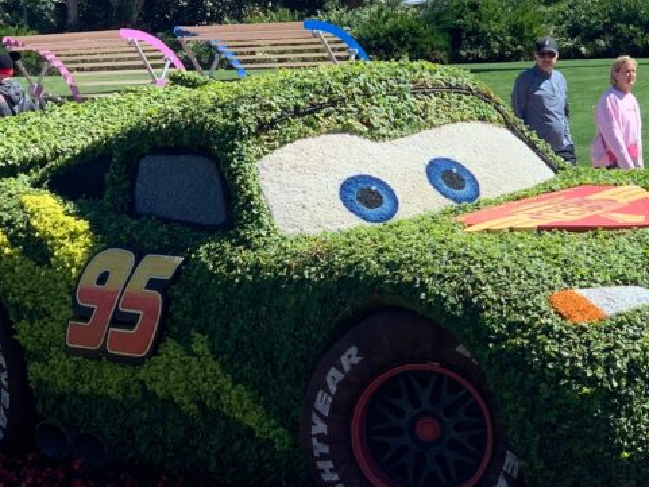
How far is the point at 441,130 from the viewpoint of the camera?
6.95 metres

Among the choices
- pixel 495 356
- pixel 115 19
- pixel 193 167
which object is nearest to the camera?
pixel 495 356

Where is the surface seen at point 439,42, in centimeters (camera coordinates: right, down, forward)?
(201, -353, 2938)

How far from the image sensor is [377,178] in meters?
6.57

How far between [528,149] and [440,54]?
22468 mm

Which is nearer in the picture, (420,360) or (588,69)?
(420,360)

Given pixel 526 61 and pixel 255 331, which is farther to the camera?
pixel 526 61

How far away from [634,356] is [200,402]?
68.9 inches

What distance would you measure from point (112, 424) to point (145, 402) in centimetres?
24

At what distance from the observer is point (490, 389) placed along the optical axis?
5.30m

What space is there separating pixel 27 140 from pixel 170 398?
1.97m

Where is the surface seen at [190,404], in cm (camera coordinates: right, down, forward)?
(-49, 59, 619)

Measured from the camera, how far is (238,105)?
21.5 feet

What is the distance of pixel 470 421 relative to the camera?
5.52m

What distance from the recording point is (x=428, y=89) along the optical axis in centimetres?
699

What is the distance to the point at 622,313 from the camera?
5.27 m

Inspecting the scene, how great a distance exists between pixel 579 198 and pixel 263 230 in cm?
120

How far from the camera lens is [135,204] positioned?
6775mm

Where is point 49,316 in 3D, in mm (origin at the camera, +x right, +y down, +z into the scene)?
(-1080, 286, 6652)

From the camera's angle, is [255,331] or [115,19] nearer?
[255,331]

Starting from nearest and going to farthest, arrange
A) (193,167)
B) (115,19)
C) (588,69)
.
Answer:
(193,167), (588,69), (115,19)

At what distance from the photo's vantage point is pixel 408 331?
216 inches

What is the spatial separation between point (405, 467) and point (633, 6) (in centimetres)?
2724
